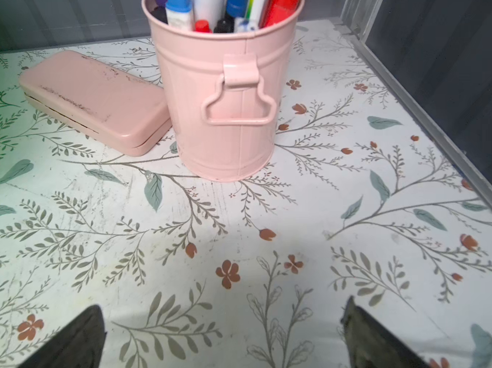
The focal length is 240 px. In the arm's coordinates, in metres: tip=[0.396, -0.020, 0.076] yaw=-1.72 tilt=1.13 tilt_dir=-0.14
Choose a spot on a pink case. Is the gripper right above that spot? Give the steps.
Pink case: at (105, 102)
Going straight down, the gripper lands at: (228, 343)
Error right in the picture ≈ -0.115 m
Error up in the picture ≈ 0.173 m
Picture right, in the arm's axes = (cos(yaw), sin(yaw)) = (cos(-1.72), sin(-1.72)) = (-0.149, -0.989)
Picture up, in the arm's axes = (-sin(yaw), cos(yaw)) = (0.989, -0.149)
Move = error right · picture right + error up · picture up = -0.115 · (-0.149, -0.989) + 0.173 · (0.989, -0.149) = (0.188, 0.088) m
Target = tip + move = (0.396, -0.020) + (0.188, 0.088) = (0.584, 0.068) m
Distance to move = √(0.188² + 0.088²) = 0.208 m
Lined up (within 0.02 m)? 0.208 ≥ 0.02, so no
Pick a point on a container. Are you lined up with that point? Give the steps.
Container: at (222, 72)
Going straight down, the gripper lands at: (228, 343)
Error right in the picture ≈ -0.005 m
Error up in the picture ≈ 0.112 m
Picture right, in the arm's axes = (cos(yaw), sin(yaw)) = (cos(-1.72), sin(-1.72)) = (-0.149, -0.989)
Picture up, in the arm's axes = (-sin(yaw), cos(yaw)) = (0.989, -0.149)
Move = error right · picture right + error up · picture up = -0.005 · (-0.149, -0.989) + 0.112 · (0.989, -0.149) = (0.112, -0.012) m
Target = tip + move = (0.396, -0.020) + (0.112, -0.012) = (0.508, -0.032) m
Distance to move = √(0.112² + (-0.012)²) = 0.113 m
Lined up (within 0.02 m)? 0.113 ≥ 0.02, so no
